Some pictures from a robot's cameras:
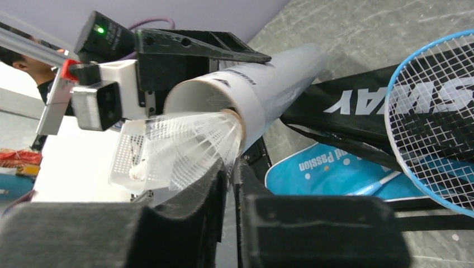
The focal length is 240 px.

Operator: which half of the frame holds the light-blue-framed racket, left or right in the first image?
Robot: right
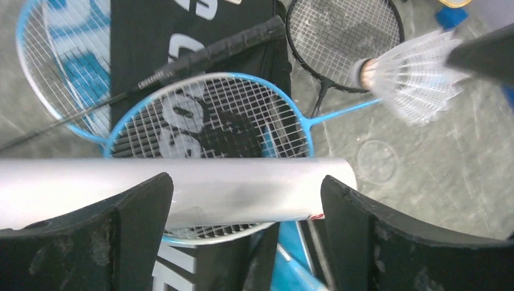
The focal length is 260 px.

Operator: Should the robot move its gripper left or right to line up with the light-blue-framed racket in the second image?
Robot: left
